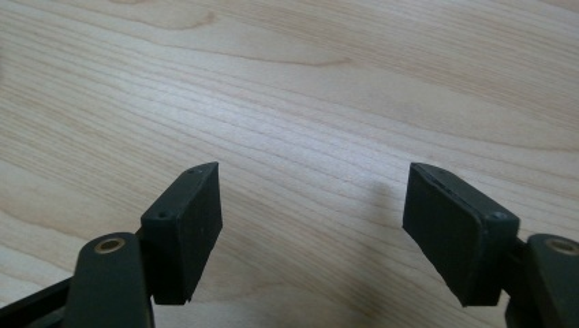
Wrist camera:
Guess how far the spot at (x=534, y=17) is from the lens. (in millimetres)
128 millimetres
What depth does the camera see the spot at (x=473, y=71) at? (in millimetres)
126 millimetres
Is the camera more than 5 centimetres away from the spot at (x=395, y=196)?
yes
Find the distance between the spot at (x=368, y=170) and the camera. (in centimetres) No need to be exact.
12 centimetres
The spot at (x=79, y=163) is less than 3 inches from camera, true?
no
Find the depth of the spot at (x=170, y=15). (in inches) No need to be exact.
5 inches
